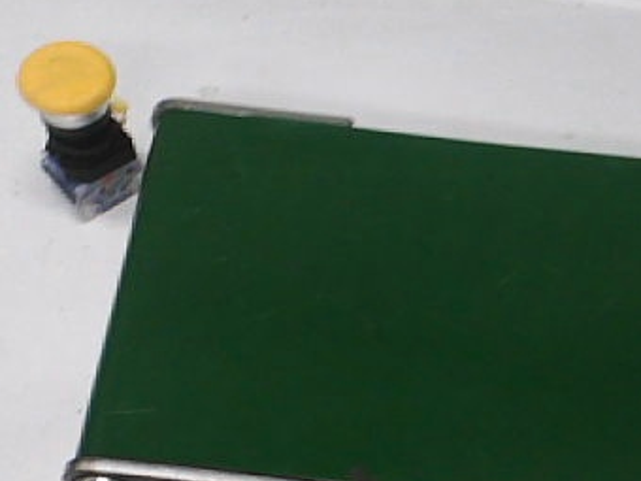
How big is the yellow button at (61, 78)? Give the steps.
Real size ≈ 3.8 cm
Opposite edges: (17, 78), (115, 78)
Apparent size = 115 − 17 = 98 px
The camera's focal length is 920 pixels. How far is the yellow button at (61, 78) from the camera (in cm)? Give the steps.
Depth = focal length × real size / apparent size = 920 × 3.8 / 98 = 35.7 cm
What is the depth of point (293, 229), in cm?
34.2
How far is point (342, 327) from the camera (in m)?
0.32
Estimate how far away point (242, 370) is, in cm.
31.4
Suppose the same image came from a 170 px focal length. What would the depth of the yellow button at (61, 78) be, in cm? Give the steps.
Depth = focal length × real size / apparent size = 170 × 3.8 / 98 = 6.6 cm
